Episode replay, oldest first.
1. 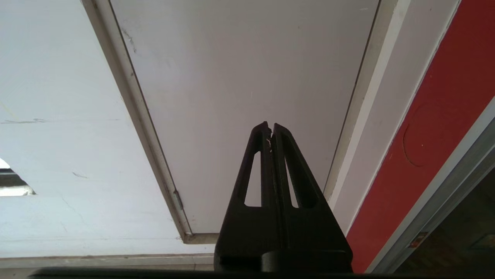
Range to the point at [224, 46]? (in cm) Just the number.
51.8

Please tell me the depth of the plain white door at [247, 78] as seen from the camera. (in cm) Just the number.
56.8

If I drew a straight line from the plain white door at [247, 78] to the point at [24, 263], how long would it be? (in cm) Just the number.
139.5

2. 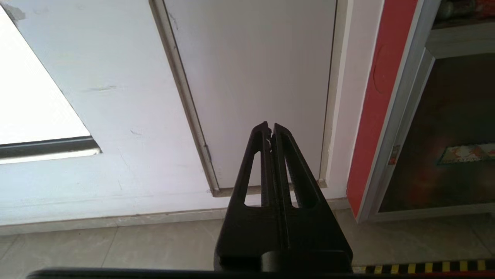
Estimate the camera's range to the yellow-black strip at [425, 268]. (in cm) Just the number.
107.5

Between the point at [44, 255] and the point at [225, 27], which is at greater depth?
point at [44, 255]

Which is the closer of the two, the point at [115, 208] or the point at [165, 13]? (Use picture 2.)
point at [165, 13]

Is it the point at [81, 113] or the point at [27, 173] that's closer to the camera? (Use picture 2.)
point at [81, 113]

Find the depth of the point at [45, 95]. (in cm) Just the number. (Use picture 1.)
55.7

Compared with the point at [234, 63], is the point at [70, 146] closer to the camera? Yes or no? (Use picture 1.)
no

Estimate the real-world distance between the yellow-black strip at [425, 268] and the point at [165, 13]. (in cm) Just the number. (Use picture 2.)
140.7

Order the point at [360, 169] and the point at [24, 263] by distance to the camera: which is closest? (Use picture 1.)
point at [360, 169]

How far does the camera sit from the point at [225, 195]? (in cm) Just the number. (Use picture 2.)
127.7

